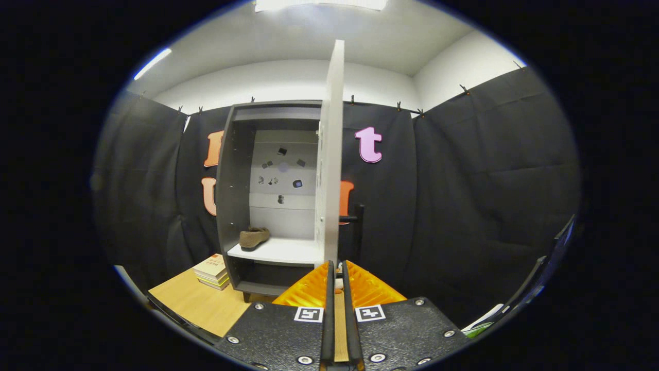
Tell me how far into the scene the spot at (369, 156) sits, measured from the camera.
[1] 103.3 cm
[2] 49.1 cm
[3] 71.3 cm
1
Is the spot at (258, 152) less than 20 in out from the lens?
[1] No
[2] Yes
1
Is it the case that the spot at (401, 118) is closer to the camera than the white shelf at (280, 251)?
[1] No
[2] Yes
1
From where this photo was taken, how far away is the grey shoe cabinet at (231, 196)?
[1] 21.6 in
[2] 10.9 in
1
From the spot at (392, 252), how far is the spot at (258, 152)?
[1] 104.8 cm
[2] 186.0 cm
1
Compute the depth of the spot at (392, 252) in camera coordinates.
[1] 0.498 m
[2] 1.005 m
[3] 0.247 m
2
